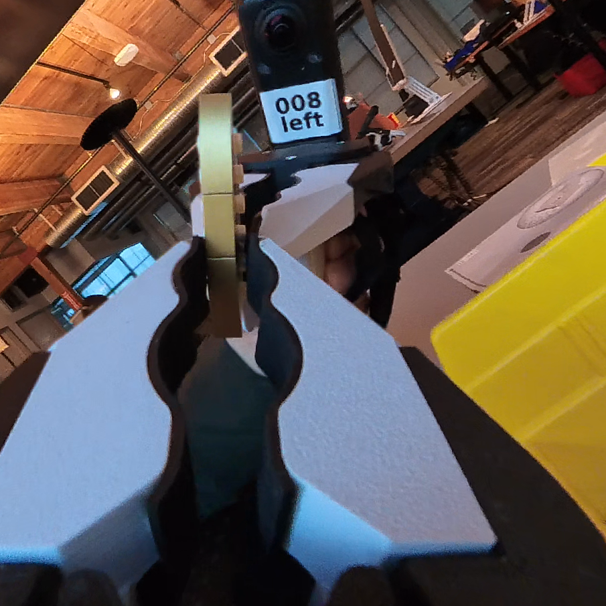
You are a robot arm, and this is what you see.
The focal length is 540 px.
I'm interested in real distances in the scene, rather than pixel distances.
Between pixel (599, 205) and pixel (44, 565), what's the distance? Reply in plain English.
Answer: The real-world distance between pixel (599, 205) and pixel (44, 565) is approximately 217 millimetres.
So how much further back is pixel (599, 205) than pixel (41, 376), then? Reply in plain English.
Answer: In this image, pixel (599, 205) is behind pixel (41, 376) by roughly 131 millimetres.
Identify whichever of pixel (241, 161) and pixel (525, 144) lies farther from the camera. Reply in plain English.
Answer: Depth comparison of pixel (241, 161) and pixel (525, 144): the farther is pixel (525, 144).
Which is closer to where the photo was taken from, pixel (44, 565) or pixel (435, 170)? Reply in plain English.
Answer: Out of pixel (44, 565) and pixel (435, 170), closest to the camera is pixel (44, 565).
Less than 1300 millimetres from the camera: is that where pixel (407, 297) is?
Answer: yes
